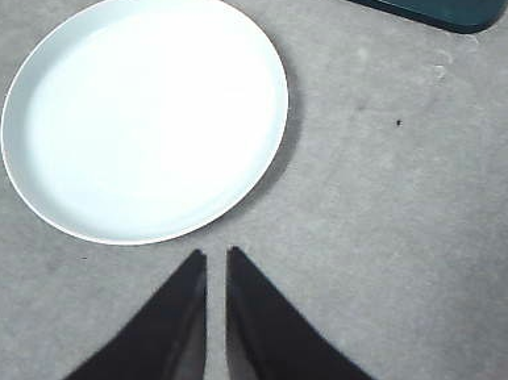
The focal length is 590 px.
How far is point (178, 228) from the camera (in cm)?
34.2
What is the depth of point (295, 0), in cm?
42.4
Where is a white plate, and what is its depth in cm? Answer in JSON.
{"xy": [142, 118], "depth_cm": 38.8}
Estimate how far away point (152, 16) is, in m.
0.423
